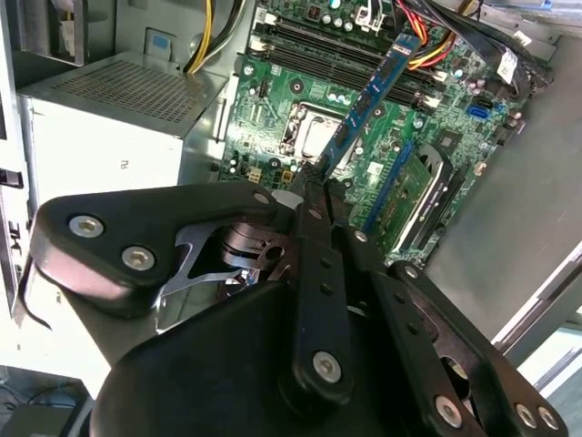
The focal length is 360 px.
Query: how far away is the point at (316, 146) from the point at (95, 316)
(Unit: millimeters)
Result: 280 millimeters
Query: Between the point at (139, 23) and the point at (430, 270), which is further from where the shot was taken?
Result: the point at (430, 270)
Query: Depth of the point at (99, 412) from the viewer? (Unit: millimeters)
Result: 50 millimeters
Query: If you stretched a string from the point at (461, 119) straight to the point at (139, 23), how long would it be? (Unit: millimeters)
Result: 286 millimeters
Query: Range to the point at (461, 119)? (Unit: millimeters)
Result: 318 millimeters
Query: Is the point at (95, 316) farther from the camera than the point at (316, 146)?
Result: no
Query: Say the depth of the point at (98, 169). (Unit: millimeters)
Result: 197 millimeters
